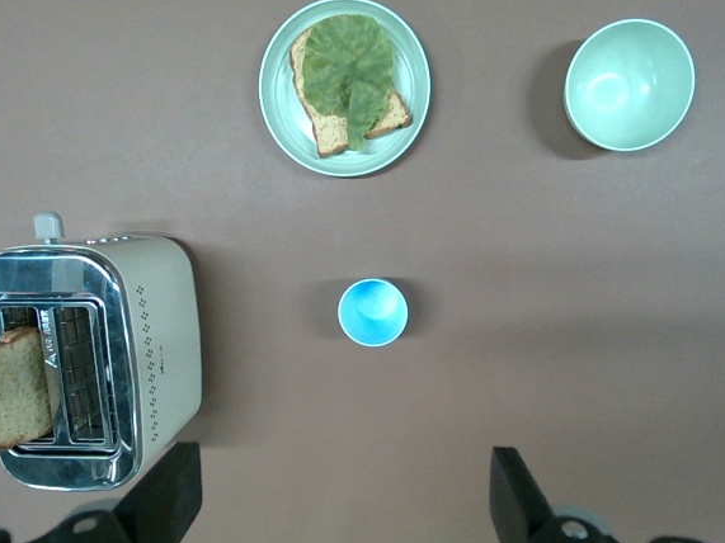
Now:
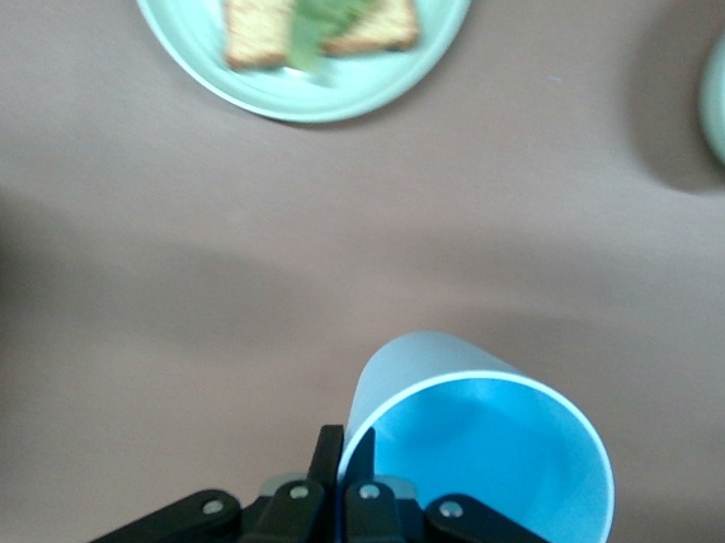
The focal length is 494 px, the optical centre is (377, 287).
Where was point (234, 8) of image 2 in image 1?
[317, 129]
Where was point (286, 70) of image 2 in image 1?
[348, 152]
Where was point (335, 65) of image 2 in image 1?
[372, 143]
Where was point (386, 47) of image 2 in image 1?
[395, 128]
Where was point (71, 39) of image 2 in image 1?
[239, 163]
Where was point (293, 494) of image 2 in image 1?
on the gripper
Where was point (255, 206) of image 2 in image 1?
[345, 224]
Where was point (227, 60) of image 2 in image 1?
[317, 153]
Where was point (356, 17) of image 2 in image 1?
[378, 119]
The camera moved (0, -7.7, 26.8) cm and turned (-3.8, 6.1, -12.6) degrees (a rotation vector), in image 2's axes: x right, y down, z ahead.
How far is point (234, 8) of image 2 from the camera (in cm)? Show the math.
Same point in image 1: (317, 129)
Lens distortion: small
Corrected for the turn = (317, 129) rotated by (3.8, -6.1, 12.6) degrees = (302, 74)
Disparity in x = 302 - 234 = 68 px
Pixels from centre = 302 - 377 = -75 px
Depth = (focal length × move right - pixels from centre × move ahead) / disparity = (494 × 0 - (-75) × 26.8) / 68 = (0 - (-2010)) / 68 = 2010 / 68 = 29.6 cm
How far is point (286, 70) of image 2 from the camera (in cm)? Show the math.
Same point in image 1: (348, 152)
Lens distortion: small
Corrected for the turn = (348, 152) rotated by (3.8, -6.1, 12.6) degrees = (329, 106)
Disparity in x = 329 - 286 = 43 px
Pixels from centre = 329 - 377 = -48 px
Depth = (focal length × move right - pixels from centre × move ahead) / disparity = (494 × 0 - (-48) × 26.8) / 43 = (0 - (-1286.4)) / 43 = 1286.4 / 43 = 29.9 cm
